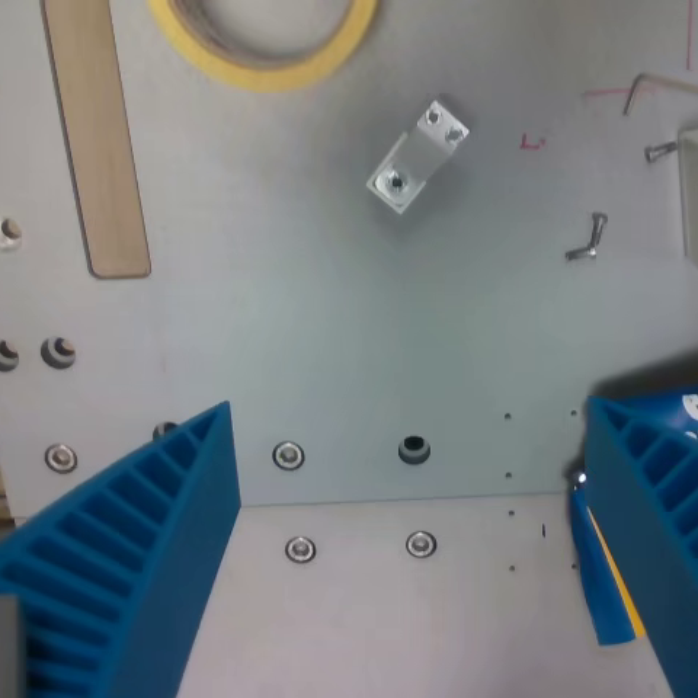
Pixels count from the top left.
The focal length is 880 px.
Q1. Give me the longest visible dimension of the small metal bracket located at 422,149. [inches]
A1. It's about 2.1 in long.

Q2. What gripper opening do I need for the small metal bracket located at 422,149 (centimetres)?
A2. Around 2.1 cm across.

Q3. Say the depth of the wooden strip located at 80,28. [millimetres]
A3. Approximately 407 mm.

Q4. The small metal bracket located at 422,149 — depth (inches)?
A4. The camera is 15.9 in from the small metal bracket located at 422,149.

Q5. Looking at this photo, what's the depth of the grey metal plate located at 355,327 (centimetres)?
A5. Somewhere near 46.1 cm.

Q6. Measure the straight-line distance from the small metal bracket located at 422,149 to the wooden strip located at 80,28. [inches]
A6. Around 6.6 in, point to point.

